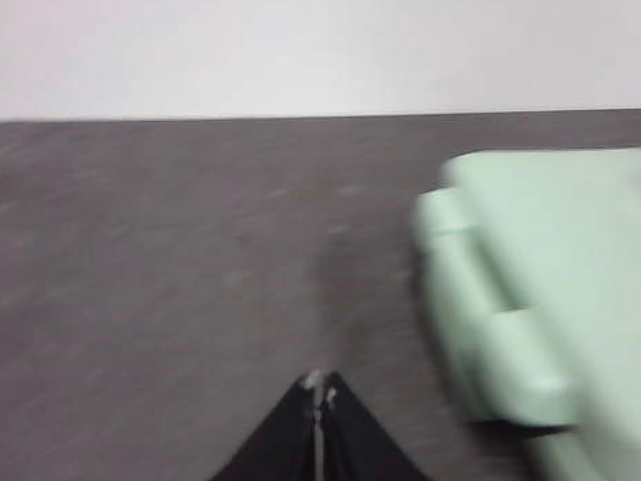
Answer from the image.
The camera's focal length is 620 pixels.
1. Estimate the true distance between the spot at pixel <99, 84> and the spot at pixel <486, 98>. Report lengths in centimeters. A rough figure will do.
44 cm
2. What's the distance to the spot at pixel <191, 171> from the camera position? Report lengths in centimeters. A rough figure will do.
60 cm
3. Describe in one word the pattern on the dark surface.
Mottled
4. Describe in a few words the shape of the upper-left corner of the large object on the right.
Smoothly rounded corner
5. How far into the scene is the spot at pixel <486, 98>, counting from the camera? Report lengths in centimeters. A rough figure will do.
73 cm
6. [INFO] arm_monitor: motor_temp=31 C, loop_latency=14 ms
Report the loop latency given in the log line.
14 ms
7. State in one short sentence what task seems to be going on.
The gripper seems to be positioned near a pale green object, but the exact task is unclear.
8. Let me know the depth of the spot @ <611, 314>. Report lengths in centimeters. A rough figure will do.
26 cm
